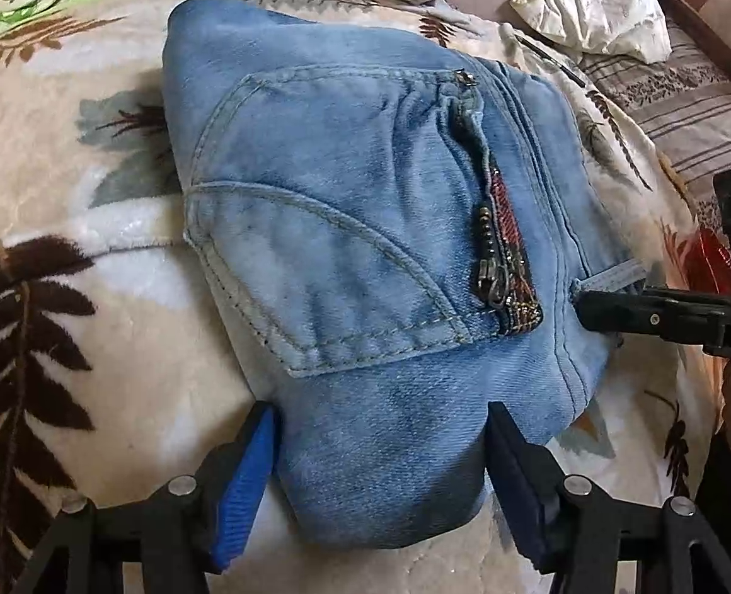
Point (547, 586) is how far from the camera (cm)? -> Its depth is about 12.0 centimeters.
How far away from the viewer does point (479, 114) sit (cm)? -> Close to 13.6 centimeters.
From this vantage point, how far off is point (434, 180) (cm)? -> Looks like 11.4 centimeters.
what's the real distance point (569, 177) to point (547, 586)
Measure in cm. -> Looks like 20.2 centimeters.
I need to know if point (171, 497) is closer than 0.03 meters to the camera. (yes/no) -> no
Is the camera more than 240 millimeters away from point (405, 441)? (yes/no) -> no
